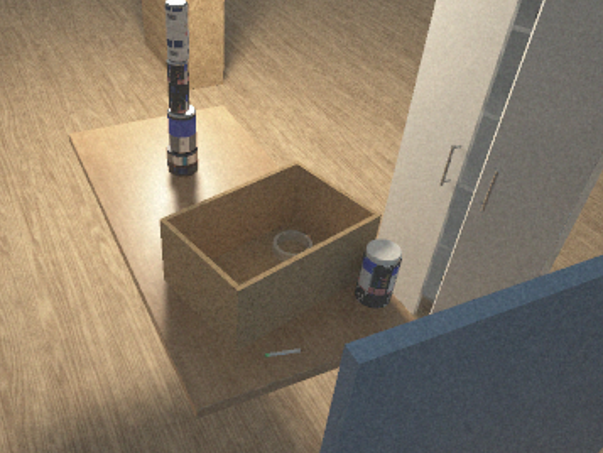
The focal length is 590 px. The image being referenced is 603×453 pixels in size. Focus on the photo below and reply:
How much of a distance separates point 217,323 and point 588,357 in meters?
0.70

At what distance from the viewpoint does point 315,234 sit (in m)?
1.44

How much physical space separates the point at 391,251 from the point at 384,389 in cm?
76.8

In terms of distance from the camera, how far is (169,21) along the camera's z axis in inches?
53.73

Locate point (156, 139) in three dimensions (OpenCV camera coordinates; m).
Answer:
(-0.435, -0.260, 1.748)

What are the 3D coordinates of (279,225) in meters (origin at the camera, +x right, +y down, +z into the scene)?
(-0.056, -0.002, 1.466)

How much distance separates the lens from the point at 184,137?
5.045 ft

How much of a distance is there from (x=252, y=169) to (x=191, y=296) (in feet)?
1.83

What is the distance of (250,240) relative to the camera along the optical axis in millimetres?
1414

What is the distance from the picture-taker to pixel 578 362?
25.13 inches

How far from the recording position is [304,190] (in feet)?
4.60

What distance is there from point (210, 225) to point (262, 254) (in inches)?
6.31

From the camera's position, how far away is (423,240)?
210.7 cm

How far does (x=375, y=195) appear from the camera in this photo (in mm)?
2870

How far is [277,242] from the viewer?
1406mm

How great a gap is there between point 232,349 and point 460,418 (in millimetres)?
640

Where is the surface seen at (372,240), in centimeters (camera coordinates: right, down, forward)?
(14.4, 3.1, 124.2)
